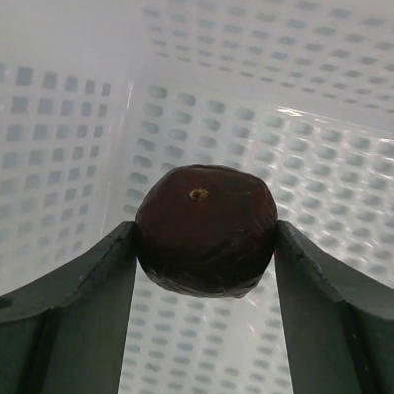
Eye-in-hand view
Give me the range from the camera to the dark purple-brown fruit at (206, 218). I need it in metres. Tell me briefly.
The distance from the camera to the dark purple-brown fruit at (206, 218) is 0.130 metres.
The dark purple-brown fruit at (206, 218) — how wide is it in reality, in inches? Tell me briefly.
The dark purple-brown fruit at (206, 218) is roughly 2.0 inches across.
